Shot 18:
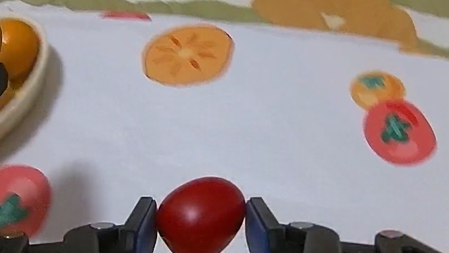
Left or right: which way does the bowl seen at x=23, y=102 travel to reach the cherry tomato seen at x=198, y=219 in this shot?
right
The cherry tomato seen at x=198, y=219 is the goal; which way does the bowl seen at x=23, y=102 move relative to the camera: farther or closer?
closer
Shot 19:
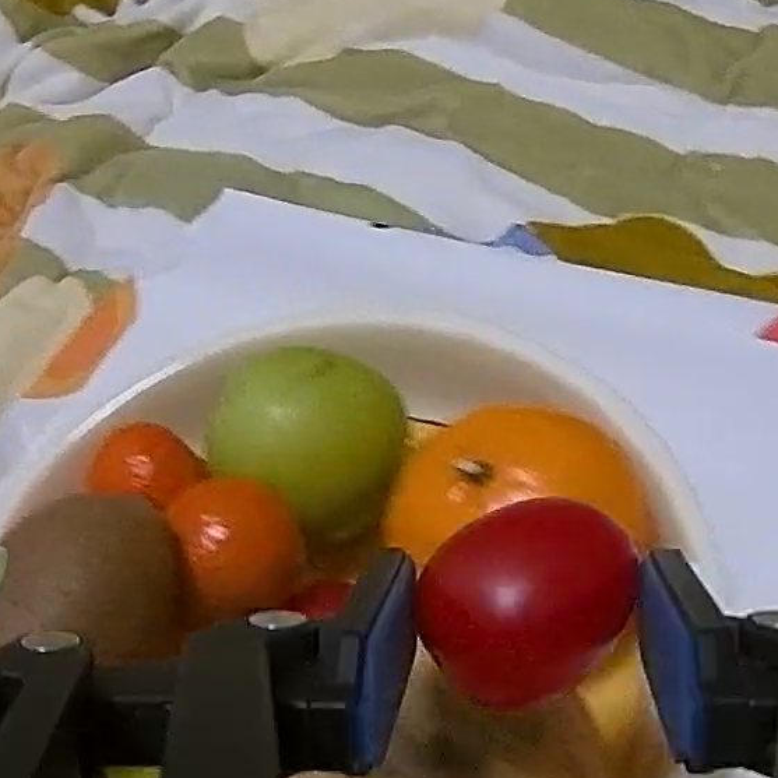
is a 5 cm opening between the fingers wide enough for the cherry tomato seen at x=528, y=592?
yes
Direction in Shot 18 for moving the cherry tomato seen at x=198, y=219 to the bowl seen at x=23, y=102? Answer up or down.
up
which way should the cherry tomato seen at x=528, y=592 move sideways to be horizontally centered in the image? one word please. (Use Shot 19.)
left
